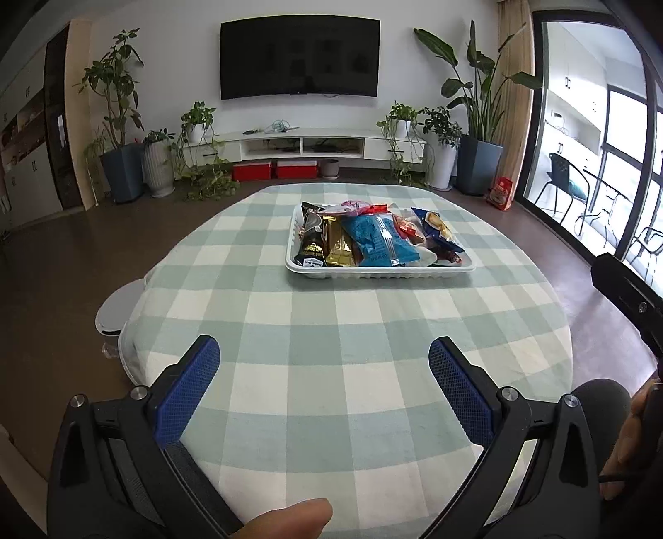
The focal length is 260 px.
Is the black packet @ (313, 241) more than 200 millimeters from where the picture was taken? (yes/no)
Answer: yes
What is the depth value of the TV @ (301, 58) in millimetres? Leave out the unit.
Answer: 1599
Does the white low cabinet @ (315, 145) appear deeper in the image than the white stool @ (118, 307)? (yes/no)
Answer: yes
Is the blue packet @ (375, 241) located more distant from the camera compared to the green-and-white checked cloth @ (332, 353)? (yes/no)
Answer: yes
